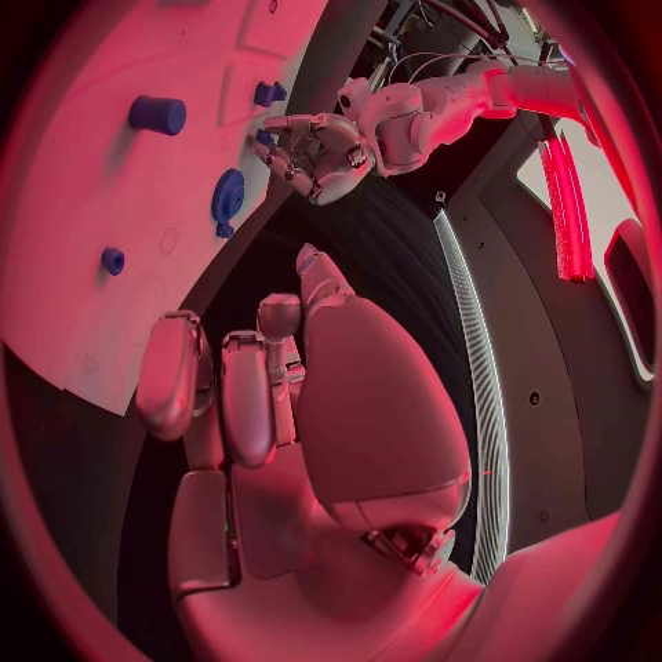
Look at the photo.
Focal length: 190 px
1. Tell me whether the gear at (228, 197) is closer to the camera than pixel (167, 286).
No.
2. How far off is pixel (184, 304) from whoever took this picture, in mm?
263 mm.
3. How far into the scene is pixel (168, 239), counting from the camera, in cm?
17.5 cm.
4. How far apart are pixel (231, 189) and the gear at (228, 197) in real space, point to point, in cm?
1.1 cm.
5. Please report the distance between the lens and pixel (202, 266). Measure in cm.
28.1 cm.
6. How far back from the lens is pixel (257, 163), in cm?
29.6 cm.
